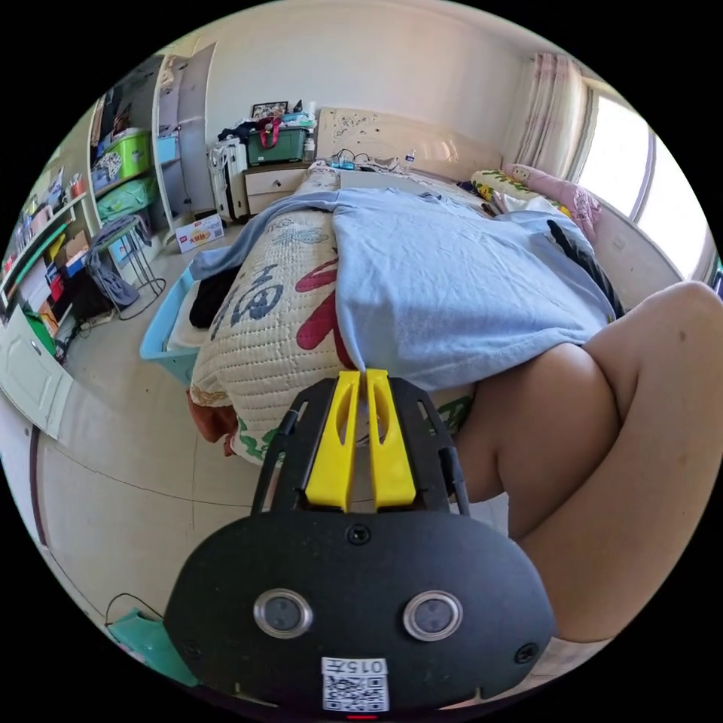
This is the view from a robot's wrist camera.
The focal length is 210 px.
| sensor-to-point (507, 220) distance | 533 mm |
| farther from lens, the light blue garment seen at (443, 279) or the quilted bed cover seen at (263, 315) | The light blue garment |
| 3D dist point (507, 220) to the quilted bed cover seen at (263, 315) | 840 mm |
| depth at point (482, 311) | 189 mm |
